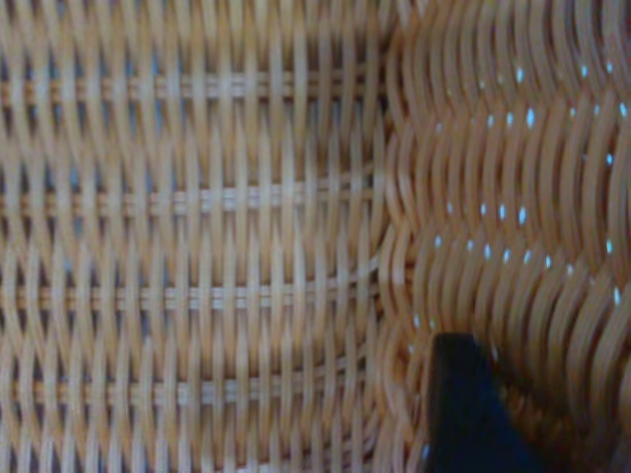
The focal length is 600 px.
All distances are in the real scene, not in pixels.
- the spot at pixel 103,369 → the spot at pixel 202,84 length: 2.9 inches
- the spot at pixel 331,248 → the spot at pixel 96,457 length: 3.2 inches
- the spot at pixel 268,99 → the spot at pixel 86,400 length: 3.5 inches
